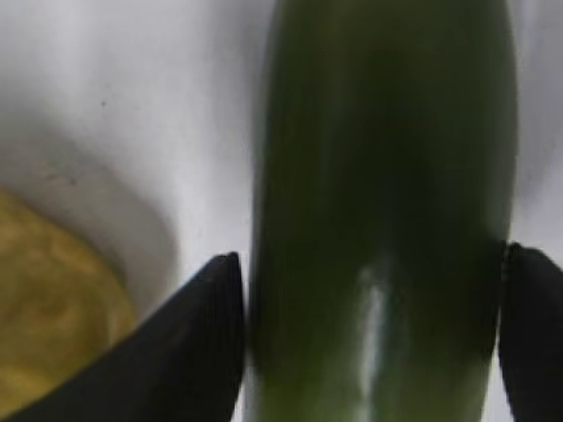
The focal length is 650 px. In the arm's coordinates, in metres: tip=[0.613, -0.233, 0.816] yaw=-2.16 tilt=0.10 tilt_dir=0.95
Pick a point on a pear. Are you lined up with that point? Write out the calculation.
Pear: at (19, 310)
Spot straight below the gripper: (371, 288)
Error right in the image ≈ -0.057 m
Error up in the image ≈ 0.004 m
Image right, in the arm's axes = (cos(yaw), sin(yaw)) = (cos(-2.16), sin(-2.16)) = (-0.556, -0.831)
Image up, in the arm's axes = (-sin(yaw), cos(yaw)) = (0.831, -0.556)
Move = error right · image right + error up · image up = -0.057 · (-0.556, -0.831) + 0.004 · (0.831, -0.556) = (0.035, 0.045) m
Goal = tip + move = (0.613, -0.233) + (0.035, 0.045) = (0.648, -0.188) m
Length of the move = √(0.035² + 0.045²) = 0.057 m
Lined up (within 0.02 m)? 0.057 ≥ 0.02, so no
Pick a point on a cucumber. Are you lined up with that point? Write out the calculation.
Cucumber: at (381, 190)
Spot straight below the gripper: (371, 288)
Error right in the image ≈ 0.003 m
Error up in the image ≈ 0.027 m
Image right, in the arm's axes = (cos(yaw), sin(yaw)) = (cos(-2.16), sin(-2.16)) = (-0.556, -0.831)
Image up, in the arm's axes = (-sin(yaw), cos(yaw)) = (0.831, -0.556)
Move = error right · image right + error up · image up = 0.003 · (-0.556, -0.831) + 0.027 · (0.831, -0.556) = (0.021, -0.018) m
Goal = tip + move = (0.613, -0.233) + (0.021, -0.018) = (0.634, -0.251) m
Length of the move = √(0.021² + (-0.018)²) = 0.028 m
Lined up (within 0.02 m)? 0.028 ≥ 0.02, so no
